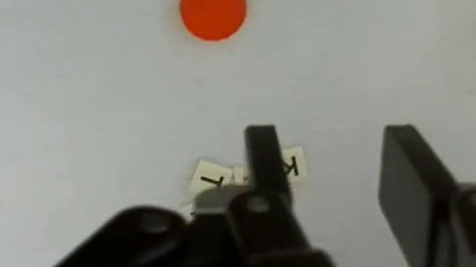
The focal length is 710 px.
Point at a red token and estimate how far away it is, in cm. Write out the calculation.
Location: (210, 3)
Opposite edges: (179, 7), (246, 7)
Apparent size = 246 - 179 = 67 px
True size ~ 3.2 cm
Distance = focal length * true size / apparent size = 710 * 3.2 / 67 = 33.9 cm
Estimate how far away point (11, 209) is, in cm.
37.6
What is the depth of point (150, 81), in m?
0.353
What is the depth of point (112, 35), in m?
0.344
